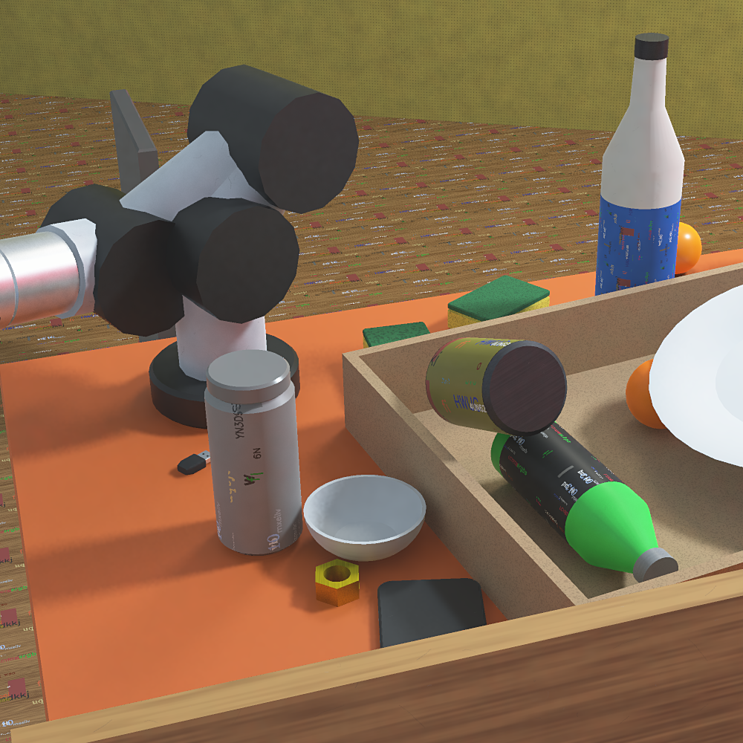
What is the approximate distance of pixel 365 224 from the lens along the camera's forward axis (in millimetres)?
3611

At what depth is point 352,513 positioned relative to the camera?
3.645 ft

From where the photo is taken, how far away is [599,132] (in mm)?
4204

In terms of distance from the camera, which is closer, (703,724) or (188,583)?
(703,724)

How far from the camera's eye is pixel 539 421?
41.72 inches

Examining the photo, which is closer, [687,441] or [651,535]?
[651,535]

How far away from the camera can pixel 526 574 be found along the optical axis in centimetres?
95.5

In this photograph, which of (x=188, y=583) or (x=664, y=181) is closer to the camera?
(x=188, y=583)

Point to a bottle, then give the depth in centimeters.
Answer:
(641, 182), 127.4 centimeters

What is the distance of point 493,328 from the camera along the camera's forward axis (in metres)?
1.25

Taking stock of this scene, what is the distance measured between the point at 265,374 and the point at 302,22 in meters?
3.47

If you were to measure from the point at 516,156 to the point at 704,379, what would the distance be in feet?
9.63

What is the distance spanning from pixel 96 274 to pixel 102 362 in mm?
217

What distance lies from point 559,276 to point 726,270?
1966 mm

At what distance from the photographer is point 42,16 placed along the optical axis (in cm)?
454.6

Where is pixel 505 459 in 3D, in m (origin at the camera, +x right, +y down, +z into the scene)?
(0.108, 0.071, 1.114)

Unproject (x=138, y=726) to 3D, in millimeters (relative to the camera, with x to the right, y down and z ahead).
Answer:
(-108, 165, 641)

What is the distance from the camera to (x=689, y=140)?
4.12 m
